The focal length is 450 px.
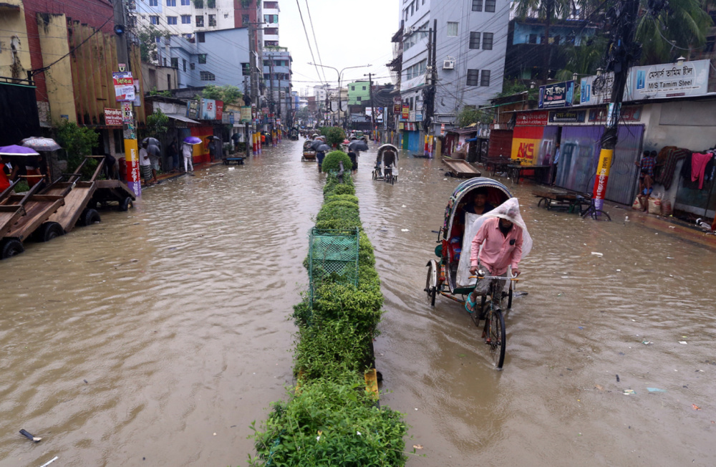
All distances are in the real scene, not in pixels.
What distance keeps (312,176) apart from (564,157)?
1247cm

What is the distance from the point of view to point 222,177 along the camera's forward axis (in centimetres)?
2316

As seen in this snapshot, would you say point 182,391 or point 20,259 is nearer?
point 182,391

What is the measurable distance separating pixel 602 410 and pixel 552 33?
42.1 metres

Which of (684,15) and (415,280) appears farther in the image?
(684,15)

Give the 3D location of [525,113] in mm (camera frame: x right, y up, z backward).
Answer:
(9261, 6644, -24906)

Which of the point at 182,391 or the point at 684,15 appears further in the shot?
the point at 684,15

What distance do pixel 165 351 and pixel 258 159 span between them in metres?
31.8

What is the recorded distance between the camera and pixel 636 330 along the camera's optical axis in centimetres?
617

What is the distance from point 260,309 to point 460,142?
109 feet

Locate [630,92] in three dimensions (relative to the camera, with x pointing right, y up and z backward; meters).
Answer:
(9.41, 4.86, -15.52)

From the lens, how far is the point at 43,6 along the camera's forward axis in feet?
51.4

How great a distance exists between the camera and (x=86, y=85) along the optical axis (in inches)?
660

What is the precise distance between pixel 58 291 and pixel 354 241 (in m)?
4.91

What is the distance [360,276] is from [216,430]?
2.29 meters

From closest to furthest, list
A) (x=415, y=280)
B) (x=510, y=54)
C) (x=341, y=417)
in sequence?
1. (x=341, y=417)
2. (x=415, y=280)
3. (x=510, y=54)

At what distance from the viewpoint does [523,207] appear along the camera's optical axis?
15.9 m

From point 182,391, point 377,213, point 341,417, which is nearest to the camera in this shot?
point 341,417

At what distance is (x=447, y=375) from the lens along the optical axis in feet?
16.4

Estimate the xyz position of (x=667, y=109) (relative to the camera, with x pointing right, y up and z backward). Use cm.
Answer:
(1002, 402, -1455)

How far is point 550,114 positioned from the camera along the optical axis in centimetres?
2205

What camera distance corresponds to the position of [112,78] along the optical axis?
61.3 feet

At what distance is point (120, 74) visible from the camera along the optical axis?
14430 millimetres
